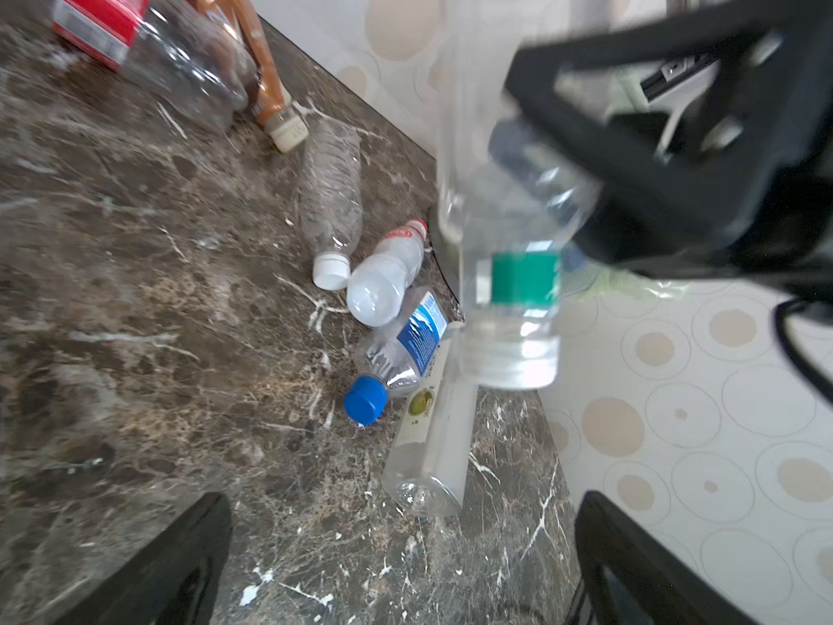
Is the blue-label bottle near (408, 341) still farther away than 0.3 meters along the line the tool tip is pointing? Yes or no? no
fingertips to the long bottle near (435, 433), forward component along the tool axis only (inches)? 6.3 inches
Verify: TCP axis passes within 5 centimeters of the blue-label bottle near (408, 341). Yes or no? no
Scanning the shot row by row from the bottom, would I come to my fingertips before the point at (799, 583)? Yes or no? no
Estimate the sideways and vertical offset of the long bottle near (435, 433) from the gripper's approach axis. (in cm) right by 3.2 centimeters, down by 12.9 centimeters
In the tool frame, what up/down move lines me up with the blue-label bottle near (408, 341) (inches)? down by 2.6 inches
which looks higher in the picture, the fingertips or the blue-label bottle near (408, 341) the blue-label bottle near (408, 341)
